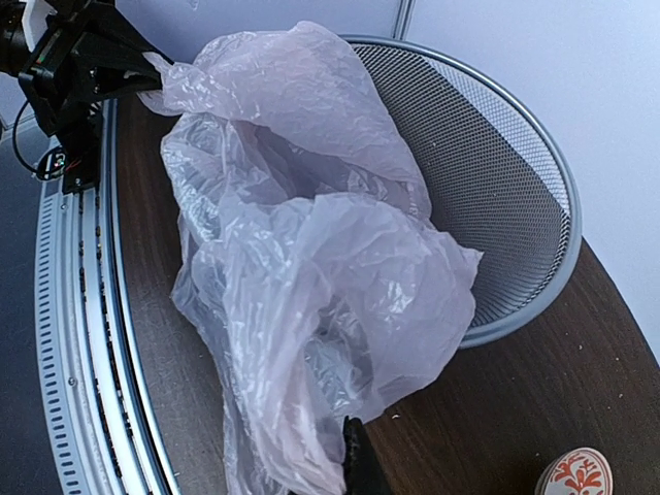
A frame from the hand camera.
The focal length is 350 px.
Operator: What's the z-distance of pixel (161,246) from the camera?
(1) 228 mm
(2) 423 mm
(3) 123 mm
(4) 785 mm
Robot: 2
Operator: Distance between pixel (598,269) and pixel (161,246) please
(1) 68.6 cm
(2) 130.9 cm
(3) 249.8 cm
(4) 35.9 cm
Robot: 1
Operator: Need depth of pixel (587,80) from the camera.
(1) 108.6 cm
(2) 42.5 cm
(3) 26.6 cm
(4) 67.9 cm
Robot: 2
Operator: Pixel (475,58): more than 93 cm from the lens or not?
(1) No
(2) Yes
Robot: 1
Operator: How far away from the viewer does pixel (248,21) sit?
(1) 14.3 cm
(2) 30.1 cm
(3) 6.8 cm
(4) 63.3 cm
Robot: 4
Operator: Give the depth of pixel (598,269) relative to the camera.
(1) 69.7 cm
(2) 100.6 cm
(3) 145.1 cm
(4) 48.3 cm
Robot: 4
